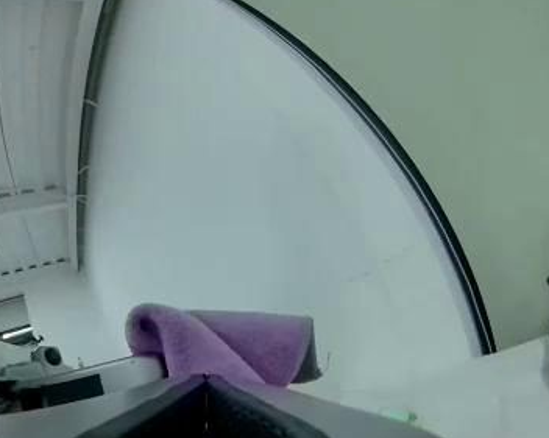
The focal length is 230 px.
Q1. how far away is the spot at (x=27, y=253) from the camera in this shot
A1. 1969 millimeters

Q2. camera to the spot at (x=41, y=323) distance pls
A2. 1963 millimeters

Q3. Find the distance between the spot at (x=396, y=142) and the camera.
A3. 498 millimeters

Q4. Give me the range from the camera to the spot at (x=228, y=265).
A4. 610 millimeters

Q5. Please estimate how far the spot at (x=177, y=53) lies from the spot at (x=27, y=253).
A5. 3263 millimeters

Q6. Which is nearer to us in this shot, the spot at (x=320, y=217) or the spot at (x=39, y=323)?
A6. the spot at (x=320, y=217)

